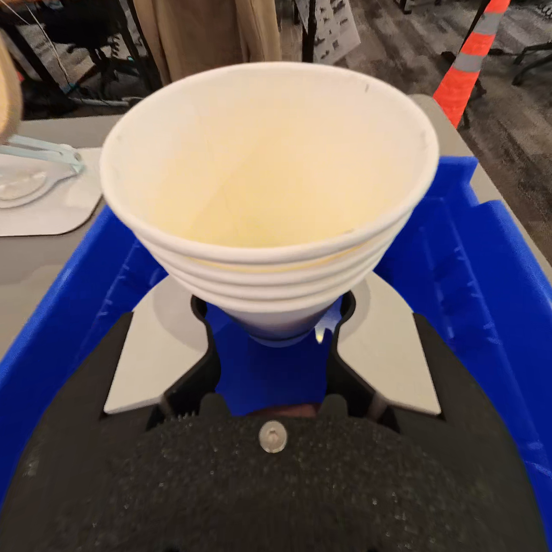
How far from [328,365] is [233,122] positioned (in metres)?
0.10

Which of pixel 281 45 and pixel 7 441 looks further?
pixel 281 45

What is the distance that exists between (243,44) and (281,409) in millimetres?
1520

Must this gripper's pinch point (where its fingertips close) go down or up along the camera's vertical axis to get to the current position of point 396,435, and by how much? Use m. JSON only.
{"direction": "down", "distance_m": 0.044}

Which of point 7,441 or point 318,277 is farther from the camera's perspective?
point 7,441

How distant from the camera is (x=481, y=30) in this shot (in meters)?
0.95

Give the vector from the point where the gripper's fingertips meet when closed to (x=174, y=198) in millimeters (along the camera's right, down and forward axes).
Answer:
(-39, -20, -54)

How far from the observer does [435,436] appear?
0.174 ft

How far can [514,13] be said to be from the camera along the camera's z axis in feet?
8.12

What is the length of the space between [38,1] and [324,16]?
1820 millimetres

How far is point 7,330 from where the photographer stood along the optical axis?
0.21 metres

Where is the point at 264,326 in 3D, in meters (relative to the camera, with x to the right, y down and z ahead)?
(-0.005, 0.021, 0.096)

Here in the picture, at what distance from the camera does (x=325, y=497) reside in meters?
0.04

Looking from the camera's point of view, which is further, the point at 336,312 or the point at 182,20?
the point at 182,20

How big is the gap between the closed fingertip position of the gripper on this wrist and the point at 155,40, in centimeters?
150.2

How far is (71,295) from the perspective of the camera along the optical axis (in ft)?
0.37

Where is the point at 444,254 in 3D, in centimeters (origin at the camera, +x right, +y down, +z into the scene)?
(10.6, -1.3, 14.6)

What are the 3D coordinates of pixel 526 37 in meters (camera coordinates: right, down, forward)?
(2.321, -2.212, 2.148)

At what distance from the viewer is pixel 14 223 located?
27.7cm

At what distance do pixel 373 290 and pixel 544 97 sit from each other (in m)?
2.72

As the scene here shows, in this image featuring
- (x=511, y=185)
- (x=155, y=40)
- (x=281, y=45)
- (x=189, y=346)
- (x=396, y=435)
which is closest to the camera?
(x=396, y=435)

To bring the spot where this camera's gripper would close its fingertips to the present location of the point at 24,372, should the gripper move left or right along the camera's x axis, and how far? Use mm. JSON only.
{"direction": "left", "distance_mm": 103}

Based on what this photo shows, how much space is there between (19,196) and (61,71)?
147.13 inches

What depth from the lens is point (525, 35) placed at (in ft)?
7.12

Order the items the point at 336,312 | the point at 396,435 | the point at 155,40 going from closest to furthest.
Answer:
the point at 396,435, the point at 336,312, the point at 155,40

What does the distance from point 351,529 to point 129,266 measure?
0.16 metres

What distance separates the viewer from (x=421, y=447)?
51 mm
